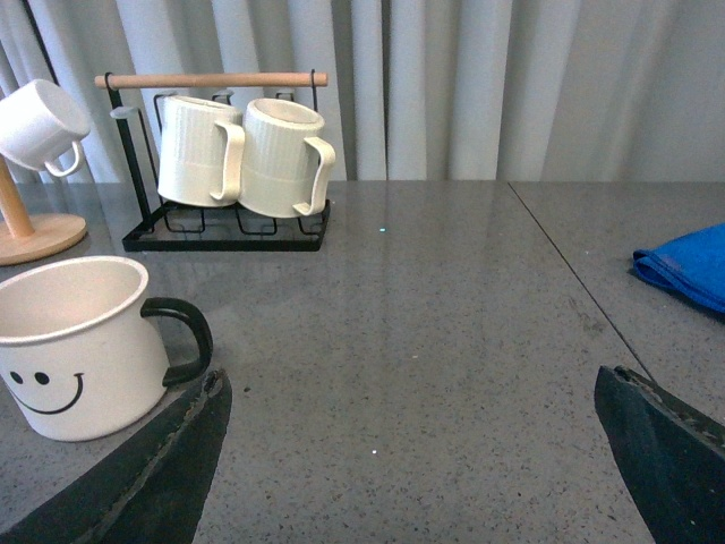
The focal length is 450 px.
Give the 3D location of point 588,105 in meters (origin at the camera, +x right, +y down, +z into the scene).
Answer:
(0.338, -0.258, 0.671)

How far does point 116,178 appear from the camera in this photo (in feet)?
2.389

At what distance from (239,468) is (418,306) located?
0.204 m

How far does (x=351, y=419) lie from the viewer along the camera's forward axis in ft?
0.956

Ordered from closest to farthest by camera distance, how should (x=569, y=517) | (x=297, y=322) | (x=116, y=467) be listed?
(x=116, y=467) < (x=569, y=517) < (x=297, y=322)

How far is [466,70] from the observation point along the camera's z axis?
0.642 metres

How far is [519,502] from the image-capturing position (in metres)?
0.240

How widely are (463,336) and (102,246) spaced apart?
42.4cm

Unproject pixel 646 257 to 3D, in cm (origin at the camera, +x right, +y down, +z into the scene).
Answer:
(27.4, -1.9, 43.3)

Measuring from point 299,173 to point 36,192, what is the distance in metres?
0.512

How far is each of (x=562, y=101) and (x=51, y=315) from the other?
0.686 meters

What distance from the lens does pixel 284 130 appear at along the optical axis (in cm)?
40.8

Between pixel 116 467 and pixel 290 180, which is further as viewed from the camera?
pixel 290 180

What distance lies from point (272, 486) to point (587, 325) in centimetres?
27.7

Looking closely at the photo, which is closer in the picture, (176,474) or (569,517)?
(176,474)

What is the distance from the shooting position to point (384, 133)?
2.288 feet

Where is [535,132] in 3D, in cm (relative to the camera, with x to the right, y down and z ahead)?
(26.1, -22.1, 68.1)

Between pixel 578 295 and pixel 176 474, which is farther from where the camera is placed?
pixel 578 295

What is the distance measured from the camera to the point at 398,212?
594 millimetres

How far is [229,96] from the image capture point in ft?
1.611

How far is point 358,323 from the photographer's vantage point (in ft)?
1.249

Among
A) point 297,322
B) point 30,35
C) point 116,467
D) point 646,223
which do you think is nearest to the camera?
point 116,467

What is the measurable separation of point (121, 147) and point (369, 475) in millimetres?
677
